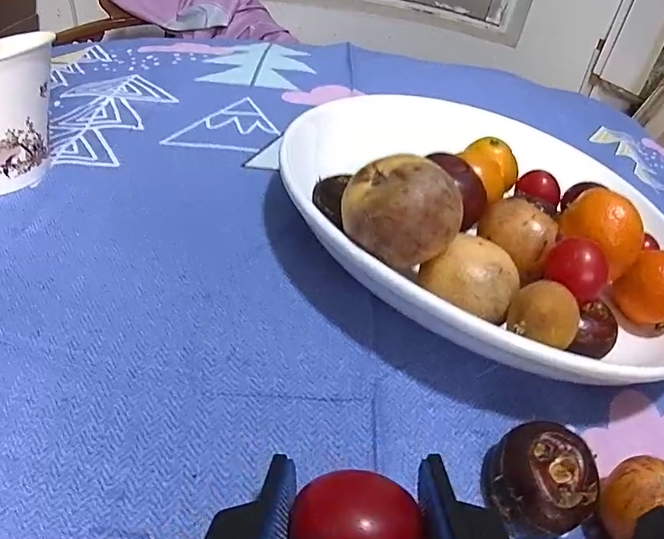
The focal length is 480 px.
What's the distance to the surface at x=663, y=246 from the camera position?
262 millimeters
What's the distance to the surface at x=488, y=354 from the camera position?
163 millimeters
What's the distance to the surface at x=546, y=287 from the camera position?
160 millimeters
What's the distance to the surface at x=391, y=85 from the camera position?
436 millimeters
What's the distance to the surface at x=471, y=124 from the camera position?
335 millimeters
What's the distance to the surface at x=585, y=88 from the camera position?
1373 millimeters
